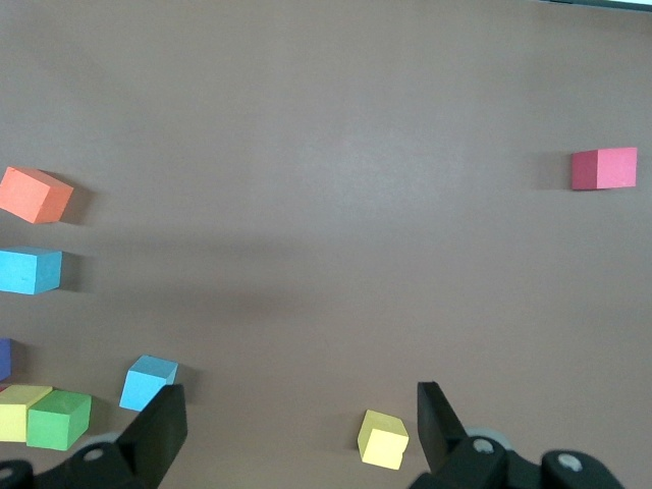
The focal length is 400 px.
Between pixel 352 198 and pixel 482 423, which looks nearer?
pixel 352 198

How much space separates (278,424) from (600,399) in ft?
1.88

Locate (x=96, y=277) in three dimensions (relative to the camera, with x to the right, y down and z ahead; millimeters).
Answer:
(-373, 51, 629)

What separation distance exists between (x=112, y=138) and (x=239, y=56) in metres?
0.23

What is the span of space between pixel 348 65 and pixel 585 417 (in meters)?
0.73

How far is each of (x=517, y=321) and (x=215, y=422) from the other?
21.37 inches

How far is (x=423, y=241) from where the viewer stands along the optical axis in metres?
0.65

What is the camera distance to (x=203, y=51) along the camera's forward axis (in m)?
0.60

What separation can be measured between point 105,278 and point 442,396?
635 millimetres

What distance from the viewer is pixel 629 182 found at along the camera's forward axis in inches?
23.35

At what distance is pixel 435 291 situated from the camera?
65.9cm

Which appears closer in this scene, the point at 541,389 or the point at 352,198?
the point at 352,198

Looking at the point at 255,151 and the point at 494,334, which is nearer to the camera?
the point at 255,151

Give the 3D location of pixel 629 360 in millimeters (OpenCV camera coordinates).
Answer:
(532, 202, 690)

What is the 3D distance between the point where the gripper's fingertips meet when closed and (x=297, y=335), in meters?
0.50

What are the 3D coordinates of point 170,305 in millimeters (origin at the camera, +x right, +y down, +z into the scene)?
(-257, 96, 640)

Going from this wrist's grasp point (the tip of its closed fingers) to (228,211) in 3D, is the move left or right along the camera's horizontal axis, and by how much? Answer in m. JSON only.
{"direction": "left", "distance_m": 0.148}

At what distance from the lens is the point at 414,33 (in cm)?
61.1

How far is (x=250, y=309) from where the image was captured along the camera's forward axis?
647mm

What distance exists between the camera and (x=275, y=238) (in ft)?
2.09

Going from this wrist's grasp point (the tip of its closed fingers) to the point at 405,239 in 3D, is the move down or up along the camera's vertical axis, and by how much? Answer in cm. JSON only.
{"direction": "up", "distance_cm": 7.0}

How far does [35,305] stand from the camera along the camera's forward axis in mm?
630

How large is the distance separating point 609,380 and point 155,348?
2.590ft

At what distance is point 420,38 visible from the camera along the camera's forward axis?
2.009ft

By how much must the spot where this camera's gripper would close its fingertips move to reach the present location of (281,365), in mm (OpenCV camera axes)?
(-67, 140, 497)
